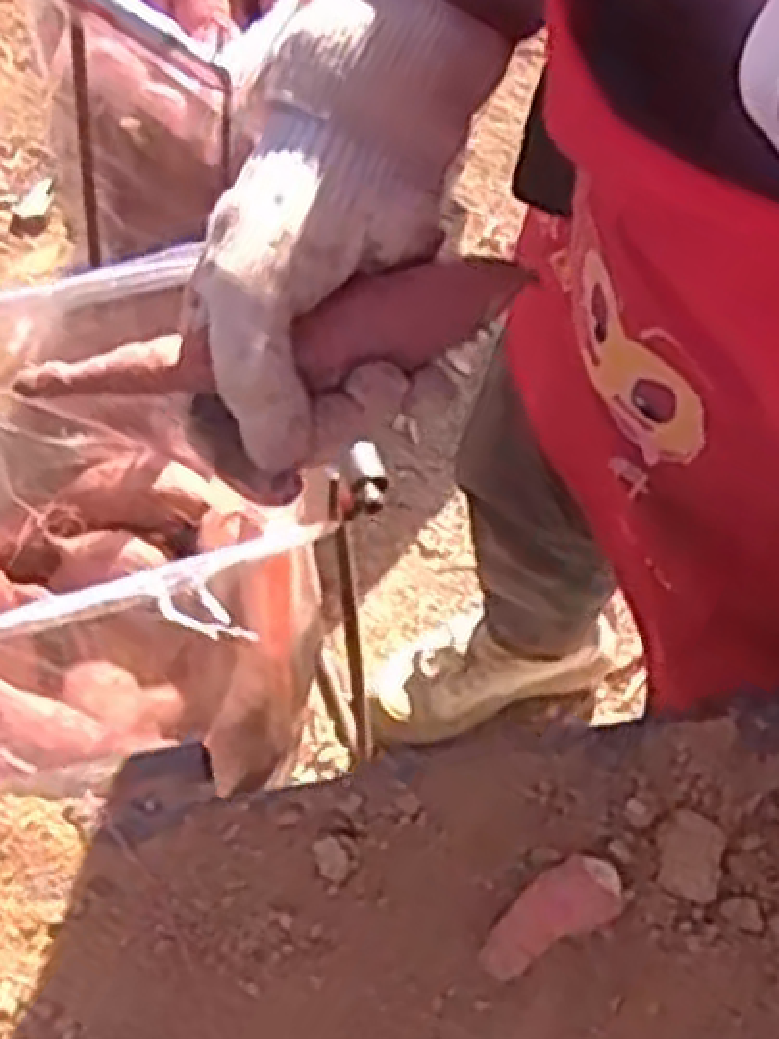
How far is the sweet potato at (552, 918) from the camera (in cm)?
36.0
